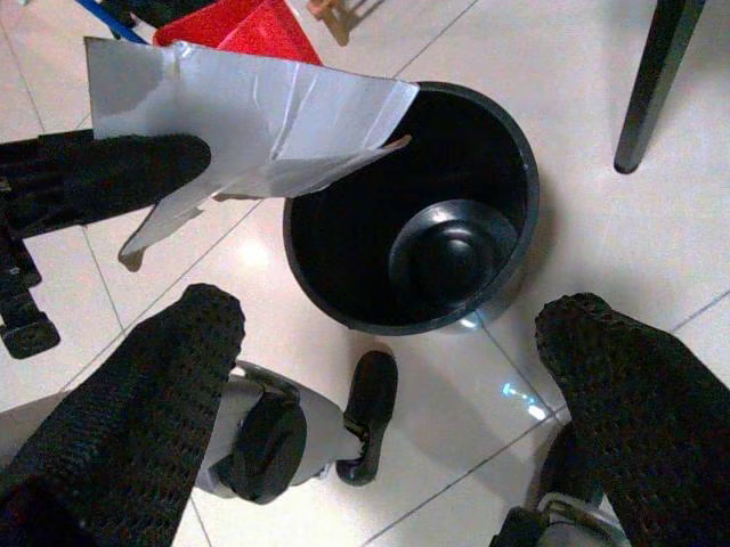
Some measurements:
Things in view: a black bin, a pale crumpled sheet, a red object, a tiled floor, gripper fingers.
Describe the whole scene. The camera looks down at a pale tiled floor where a round, open black container stands. A crumpled silvery-white sheet hangs at its rim, near a black bar-like part on the left, and something bright red is behind it. Dark textured gripper fingers come in from the lower corners, and a dark leg stands at the upper right.
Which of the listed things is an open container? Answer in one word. Bin
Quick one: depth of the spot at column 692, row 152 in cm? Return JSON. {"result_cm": 56.3}
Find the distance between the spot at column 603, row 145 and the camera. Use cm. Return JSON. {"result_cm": 60.2}
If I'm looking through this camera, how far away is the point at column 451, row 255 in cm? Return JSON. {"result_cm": 65.5}
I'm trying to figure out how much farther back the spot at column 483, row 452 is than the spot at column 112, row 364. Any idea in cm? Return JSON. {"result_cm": 53.1}
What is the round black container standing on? It is standing on the light tiled floor.
